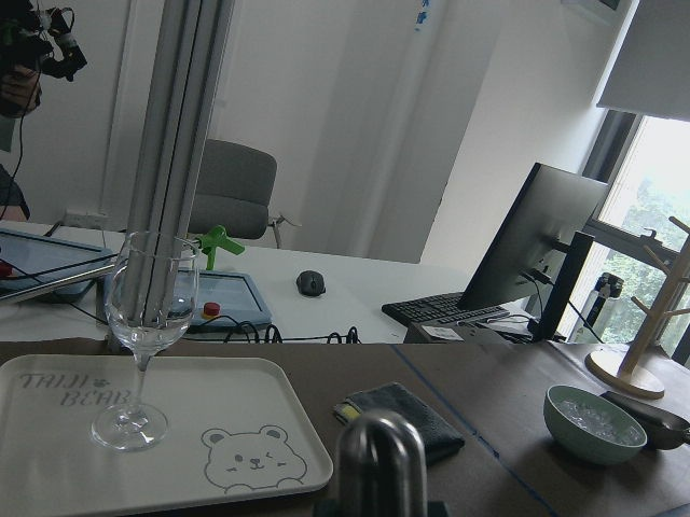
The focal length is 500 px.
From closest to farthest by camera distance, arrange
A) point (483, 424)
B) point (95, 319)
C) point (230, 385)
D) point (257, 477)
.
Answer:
point (257, 477) → point (230, 385) → point (483, 424) → point (95, 319)

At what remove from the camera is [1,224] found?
3.482 feet

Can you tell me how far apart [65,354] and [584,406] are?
2.304ft

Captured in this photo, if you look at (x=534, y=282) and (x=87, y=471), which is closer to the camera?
(x=87, y=471)

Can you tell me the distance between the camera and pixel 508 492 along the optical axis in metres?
0.568

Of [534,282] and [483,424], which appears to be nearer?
[483,424]

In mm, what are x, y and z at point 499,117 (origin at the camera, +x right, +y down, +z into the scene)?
(729, -680, 2374)

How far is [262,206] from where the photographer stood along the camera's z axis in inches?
99.97

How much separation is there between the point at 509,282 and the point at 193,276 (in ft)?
2.709

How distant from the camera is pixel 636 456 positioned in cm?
72.5

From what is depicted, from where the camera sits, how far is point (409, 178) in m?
2.619

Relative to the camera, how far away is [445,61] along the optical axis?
242.0 centimetres

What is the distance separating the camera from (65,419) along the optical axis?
1.575 ft

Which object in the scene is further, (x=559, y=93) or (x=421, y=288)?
(x=559, y=93)

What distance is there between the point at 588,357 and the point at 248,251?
0.883 meters

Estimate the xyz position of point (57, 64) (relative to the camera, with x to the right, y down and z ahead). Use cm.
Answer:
(-63.6, -43.7, 110.4)

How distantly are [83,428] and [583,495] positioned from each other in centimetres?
56.4

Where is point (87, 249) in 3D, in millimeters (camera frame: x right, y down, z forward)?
(-537, -25, 1044)

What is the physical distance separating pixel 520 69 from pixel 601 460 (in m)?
2.076

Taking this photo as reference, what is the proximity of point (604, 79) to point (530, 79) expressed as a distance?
1.706 feet

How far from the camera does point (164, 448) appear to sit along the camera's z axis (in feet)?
1.583

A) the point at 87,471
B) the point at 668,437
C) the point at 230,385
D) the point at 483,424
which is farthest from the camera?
the point at 668,437

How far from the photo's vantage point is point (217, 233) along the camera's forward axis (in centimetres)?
114.2
